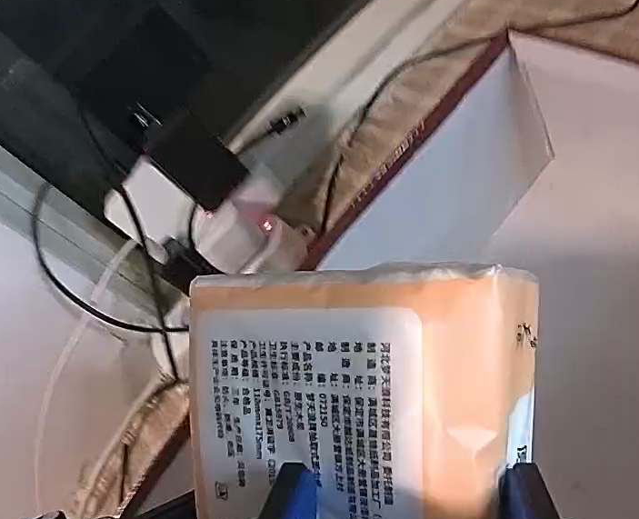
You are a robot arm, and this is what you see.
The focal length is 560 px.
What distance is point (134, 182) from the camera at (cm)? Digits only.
33.6

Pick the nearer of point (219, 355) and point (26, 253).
point (219, 355)

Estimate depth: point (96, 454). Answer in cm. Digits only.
37.8

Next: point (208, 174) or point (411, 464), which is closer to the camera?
point (411, 464)

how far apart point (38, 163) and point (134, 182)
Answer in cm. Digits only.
7.9

